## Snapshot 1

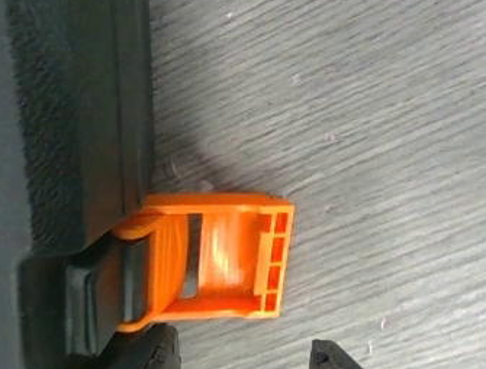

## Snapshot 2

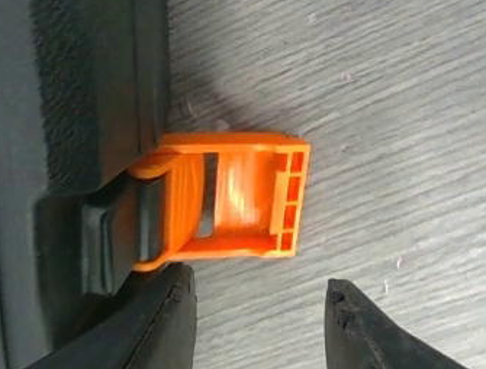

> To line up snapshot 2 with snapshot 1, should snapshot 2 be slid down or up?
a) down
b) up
a
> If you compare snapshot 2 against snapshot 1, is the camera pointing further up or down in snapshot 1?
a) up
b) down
a
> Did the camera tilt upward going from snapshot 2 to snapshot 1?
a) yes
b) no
a
